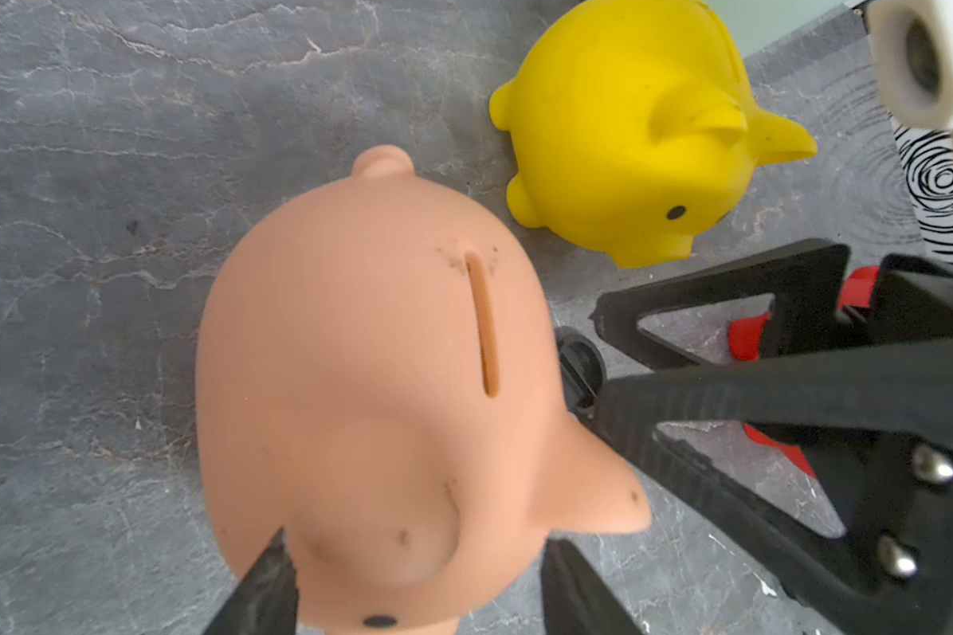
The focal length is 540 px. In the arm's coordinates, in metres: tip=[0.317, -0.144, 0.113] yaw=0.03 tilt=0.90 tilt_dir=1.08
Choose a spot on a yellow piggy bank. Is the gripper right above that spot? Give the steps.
Yellow piggy bank: pixel (631, 115)
Going straight down, the gripper lands at: (394, 549)
Error right in the image ~ 0.116 m
Error up in the image ~ 0.129 m
Image right, in the arm's axes = (cos(yaw), sin(yaw)) = (cos(0.03), sin(0.03)) = (1.000, 0.030)
Image up, in the arm's axes = (-sin(yaw), cos(yaw)) = (-0.030, 1.000)
Move = error right * image right + error up * image up = 0.116 * (1.000, 0.030) + 0.129 * (-0.030, 1.000) = (0.112, 0.132) m
New position = tip + move = (0.317, -0.144) + (0.112, 0.132) = (0.429, -0.012) m
Length of the move = sqrt(0.112**2 + 0.132**2) = 0.173 m
Lined up (within 0.02 m)? 0.173 >= 0.02, so no
